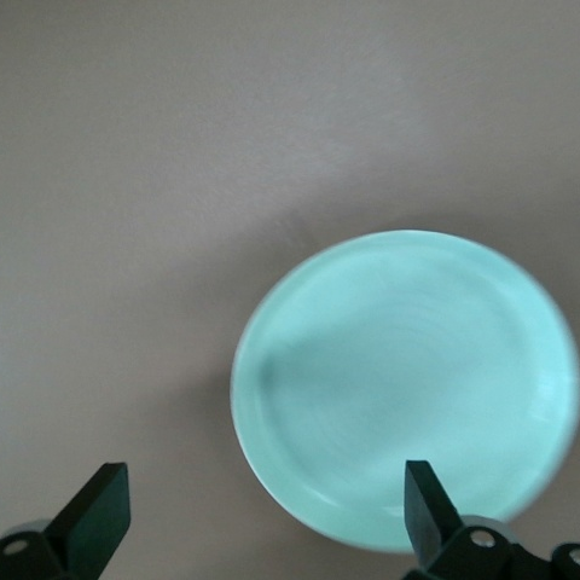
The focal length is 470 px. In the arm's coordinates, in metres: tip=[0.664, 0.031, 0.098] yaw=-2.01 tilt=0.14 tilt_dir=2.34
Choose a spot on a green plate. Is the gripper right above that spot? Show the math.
Green plate: at (406, 344)
Where the gripper would land: (286, 369)
Gap right in the picture ≈ 0.066 m
Gap up in the picture ≈ 0.013 m
Picture right, in the arm's axes = (cos(yaw), sin(yaw)) = (cos(-2.01), sin(-2.01)) = (-0.425, -0.905)
Picture up, in the arm's axes = (-sin(yaw), cos(yaw)) = (0.905, -0.425)
Move = gap right * picture right + gap up * picture up = 0.066 * (-0.425, -0.905) + 0.013 * (0.905, -0.425) = (-0.016, -0.065) m
Goal = tip + move = (0.664, 0.031) + (-0.016, -0.065) = (0.648, -0.034) m
Distance to move = sqrt((-0.016)^2 + (-0.065)^2) = 0.067 m
Lined up (within 0.02 m)? 0.067 >= 0.02, so no
